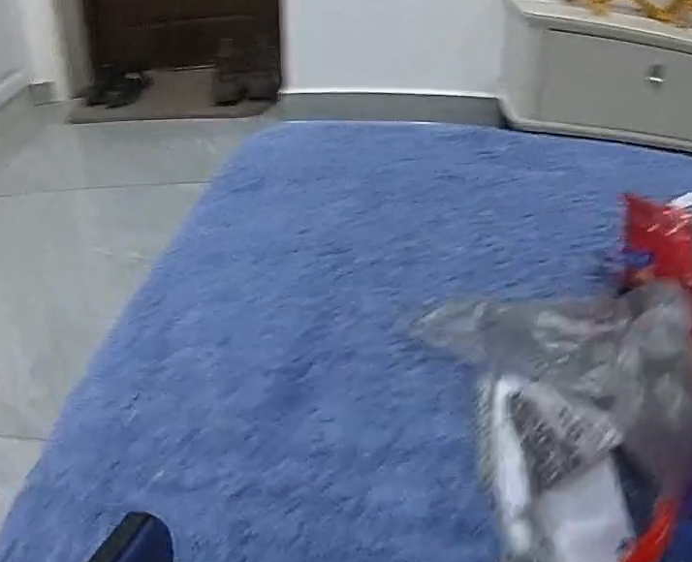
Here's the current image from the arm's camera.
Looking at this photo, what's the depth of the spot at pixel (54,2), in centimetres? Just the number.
194.8
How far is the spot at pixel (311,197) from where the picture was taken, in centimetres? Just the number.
40.1
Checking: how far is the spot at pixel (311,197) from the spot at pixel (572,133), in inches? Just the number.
44.9
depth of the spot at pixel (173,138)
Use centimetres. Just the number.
173.8
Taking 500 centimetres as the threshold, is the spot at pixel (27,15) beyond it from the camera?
No
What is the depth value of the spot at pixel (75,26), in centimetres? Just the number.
211.3
